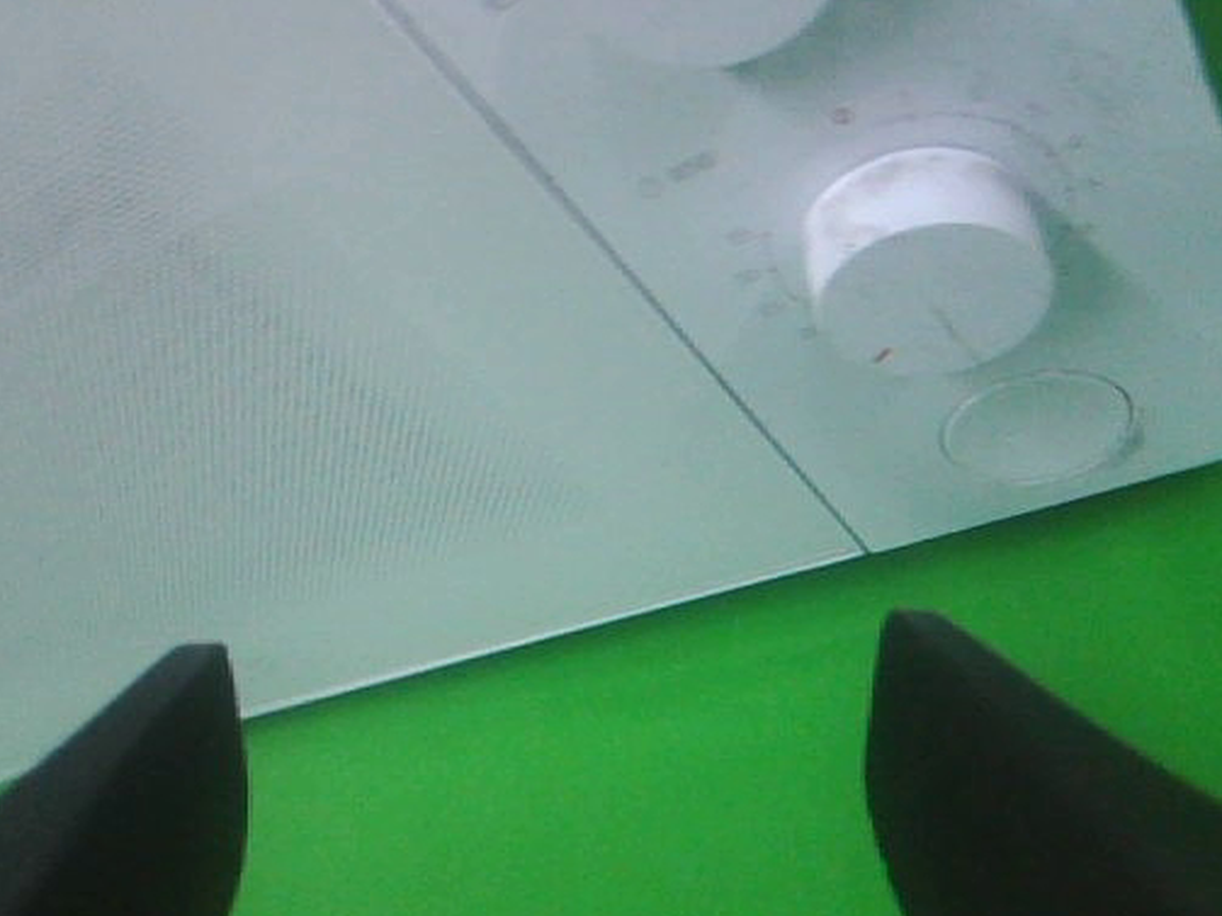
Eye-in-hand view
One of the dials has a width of 36 millimetres.
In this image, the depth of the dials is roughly 188 millimetres.
